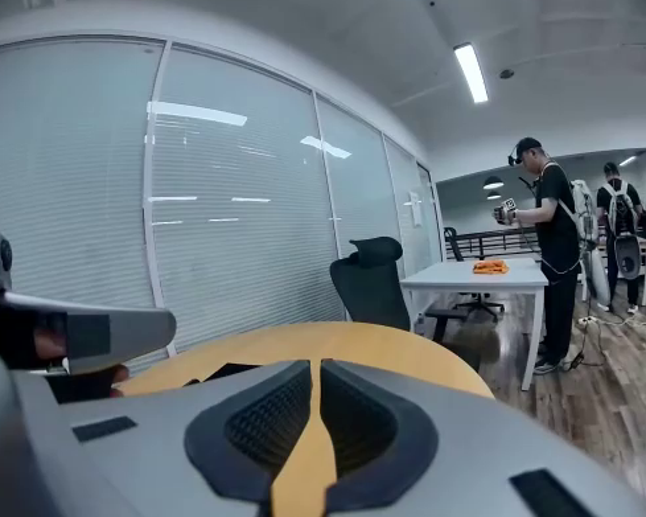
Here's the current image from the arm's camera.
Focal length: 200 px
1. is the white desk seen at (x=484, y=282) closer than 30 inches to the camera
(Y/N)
N
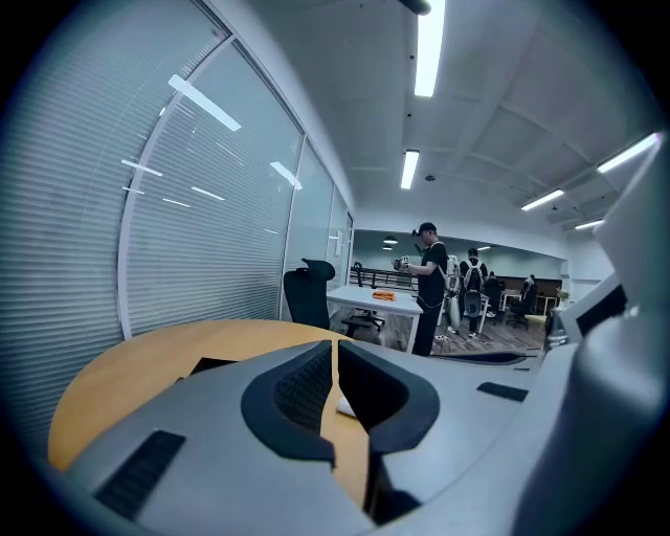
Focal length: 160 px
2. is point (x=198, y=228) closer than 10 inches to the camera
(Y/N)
N
